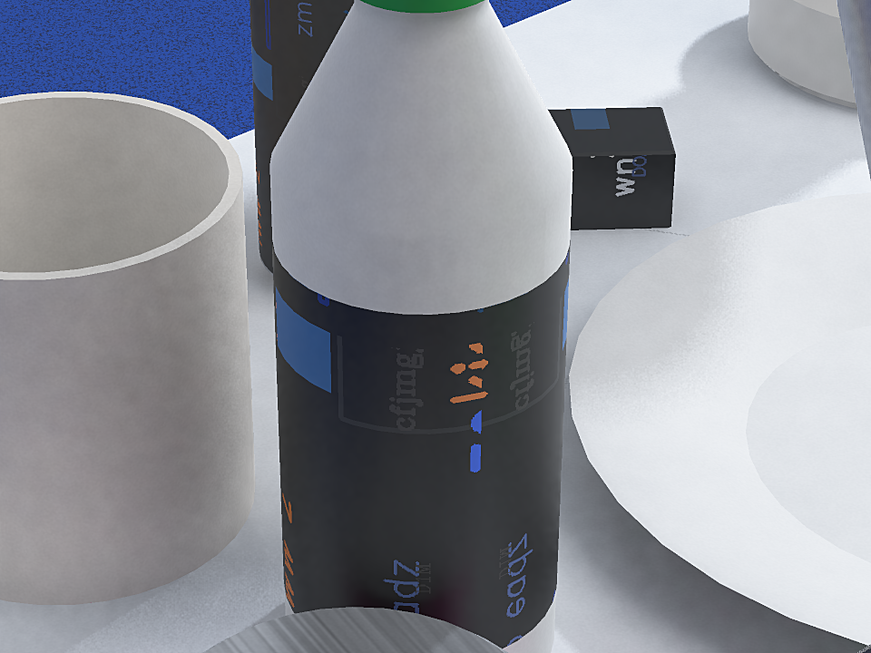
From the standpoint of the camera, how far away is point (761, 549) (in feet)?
1.874

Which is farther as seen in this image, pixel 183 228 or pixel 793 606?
pixel 183 228

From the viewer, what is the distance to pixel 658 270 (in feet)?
2.180

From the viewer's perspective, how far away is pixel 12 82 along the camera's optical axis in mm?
2609

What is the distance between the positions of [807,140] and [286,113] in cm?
18.9

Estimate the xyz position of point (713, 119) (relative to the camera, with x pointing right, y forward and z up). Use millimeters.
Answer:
(86, 775, 64)

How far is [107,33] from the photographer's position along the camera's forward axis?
8.885ft

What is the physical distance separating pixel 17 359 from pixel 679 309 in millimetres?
195

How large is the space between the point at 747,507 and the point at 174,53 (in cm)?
213.1

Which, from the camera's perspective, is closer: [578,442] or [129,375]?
[129,375]

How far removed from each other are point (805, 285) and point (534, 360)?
188mm

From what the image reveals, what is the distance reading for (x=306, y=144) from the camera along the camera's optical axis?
19.10 inches

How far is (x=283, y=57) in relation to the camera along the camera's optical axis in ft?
2.115

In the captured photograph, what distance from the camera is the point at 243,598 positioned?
1.885ft

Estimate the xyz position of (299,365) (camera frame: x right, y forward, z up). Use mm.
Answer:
(-27, 505, -8)

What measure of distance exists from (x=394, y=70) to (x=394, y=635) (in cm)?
11.7

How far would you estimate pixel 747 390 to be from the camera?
63.9 centimetres

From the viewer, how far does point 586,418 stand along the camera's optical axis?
0.605 m

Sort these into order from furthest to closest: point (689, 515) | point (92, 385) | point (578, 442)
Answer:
point (578, 442), point (689, 515), point (92, 385)

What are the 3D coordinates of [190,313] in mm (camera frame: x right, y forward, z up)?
(-54, 548, 3)

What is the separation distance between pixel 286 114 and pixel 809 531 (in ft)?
0.579

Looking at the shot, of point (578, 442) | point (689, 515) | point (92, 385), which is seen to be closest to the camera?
point (92, 385)
